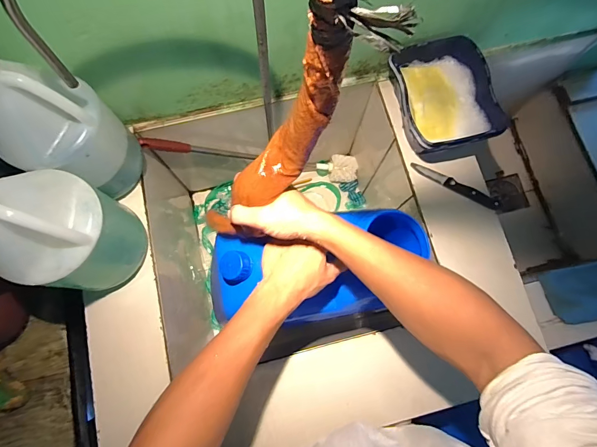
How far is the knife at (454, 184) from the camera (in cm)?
64.0
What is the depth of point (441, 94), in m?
0.596
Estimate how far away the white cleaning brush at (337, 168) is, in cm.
98.9
